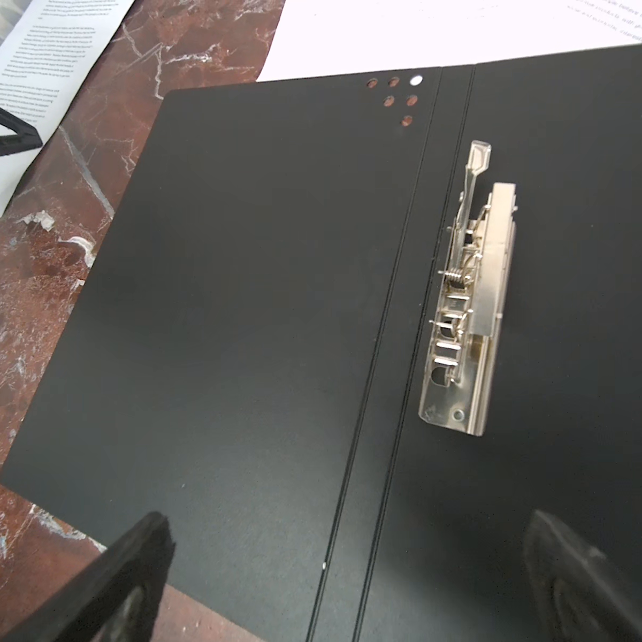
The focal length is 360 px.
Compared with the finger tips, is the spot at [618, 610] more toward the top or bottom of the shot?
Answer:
The spot at [618, 610] is nearer the bottom of the shot than the finger tips.
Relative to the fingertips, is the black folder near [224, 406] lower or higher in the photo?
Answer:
The black folder near [224, 406] is higher in the photo.
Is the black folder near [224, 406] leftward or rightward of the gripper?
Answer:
With respect to the fingers, the black folder near [224, 406] is located on the left.
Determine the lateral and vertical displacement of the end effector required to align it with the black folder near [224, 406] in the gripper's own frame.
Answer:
The alignment correction needed for the black folder near [224, 406] in the end effector's frame is 65 millimetres to the left and 43 millimetres down.
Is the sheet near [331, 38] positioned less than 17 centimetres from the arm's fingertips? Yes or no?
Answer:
No.
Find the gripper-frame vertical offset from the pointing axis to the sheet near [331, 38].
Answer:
The up/down offset of the sheet near [331, 38] from the tool axis, in the gripper frame, is 144 millimetres up.
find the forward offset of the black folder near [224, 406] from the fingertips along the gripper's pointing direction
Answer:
Ignoring sideways offset, the black folder near [224, 406] is ahead of the fingertips along the approach axis by 101 millimetres.
